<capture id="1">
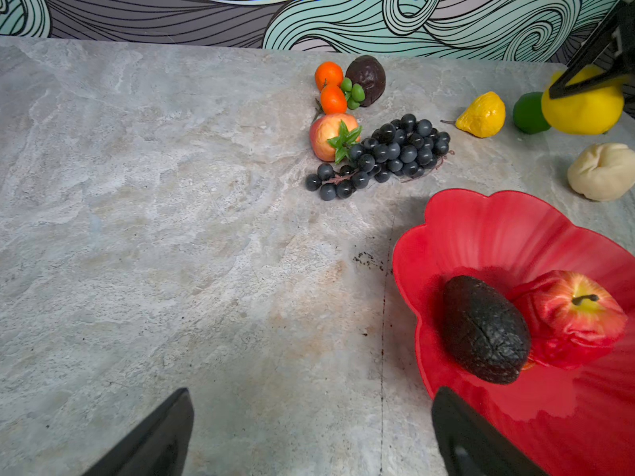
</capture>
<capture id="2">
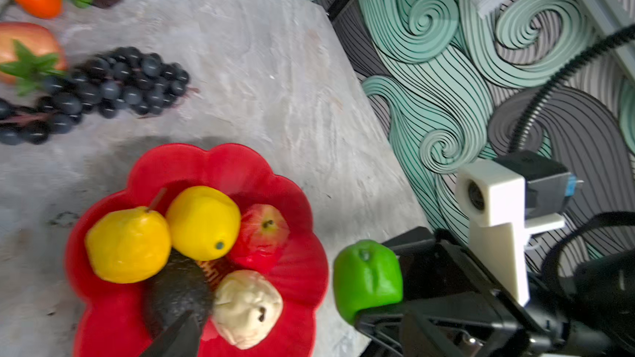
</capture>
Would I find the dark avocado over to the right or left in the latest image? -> left
